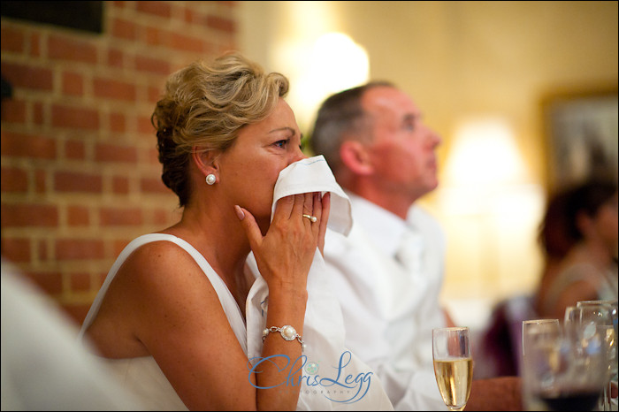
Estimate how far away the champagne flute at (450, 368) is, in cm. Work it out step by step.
Edge pixels: (450, 327), (457, 411)
Actual size ≈ 15.6 cm
Apparent size = √((457 − 450)² + (411 − 327)²) = 84 px
Focal length ≈ 1420 px
Depth = focal length × actual size ÷ apparent size = 1420 × 15.6 ÷ 84 = 263.7 cm
